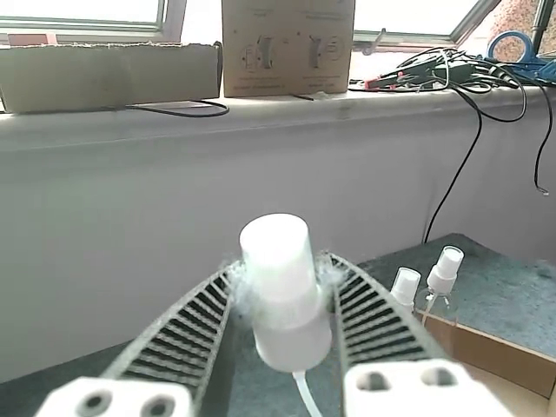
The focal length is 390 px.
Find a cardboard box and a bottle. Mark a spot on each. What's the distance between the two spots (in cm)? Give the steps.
Cardboard box: pixel (68, 77), depth ≈ 33.1 cm
Bottle: pixel (404, 288), depth ≈ 31.7 cm
Offset across the image ≈ 32.9 cm
Depth offset = 33.1 − 31.7 = 1.4 cm
Straight-line distance = √(offset across the image² + depth offset²) = √(32.9² + 1.4²) = 32.9 cm
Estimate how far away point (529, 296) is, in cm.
54.7
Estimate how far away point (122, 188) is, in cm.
41.0
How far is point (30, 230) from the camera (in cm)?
37.7
